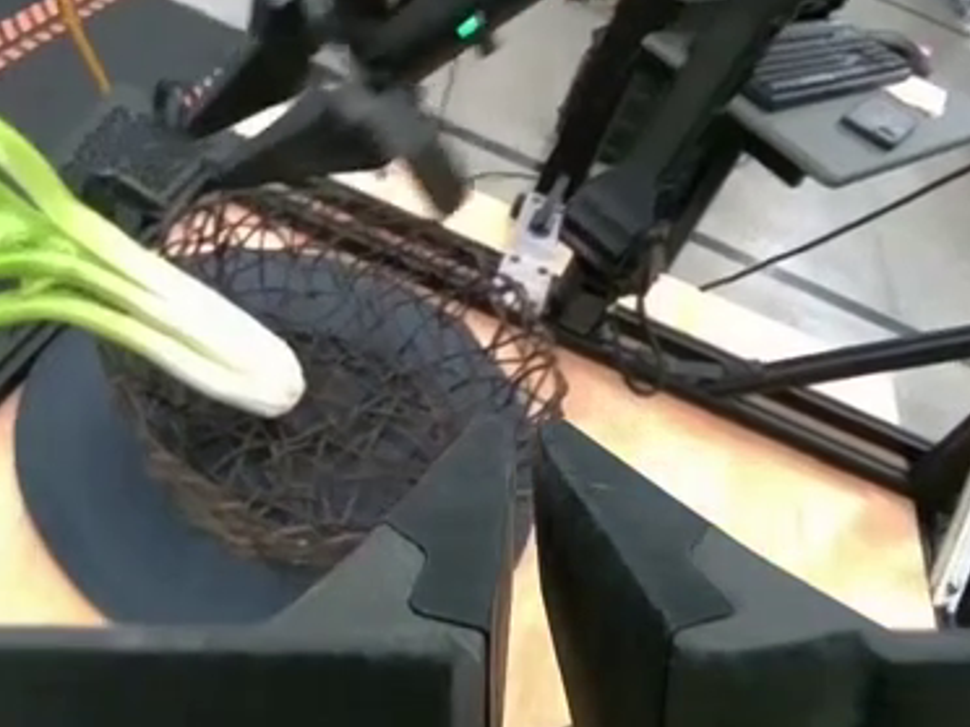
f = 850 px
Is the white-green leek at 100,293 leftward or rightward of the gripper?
From what I can see, left.
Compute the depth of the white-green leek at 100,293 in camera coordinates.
I'd say 46.3 centimetres.
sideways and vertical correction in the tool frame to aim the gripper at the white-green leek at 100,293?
It's 19.8 centimetres left and 9.2 centimetres down in the gripper's frame.
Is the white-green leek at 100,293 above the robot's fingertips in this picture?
Yes.
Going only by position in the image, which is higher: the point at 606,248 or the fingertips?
In the image, the point at 606,248 appears higher than the fingertips.
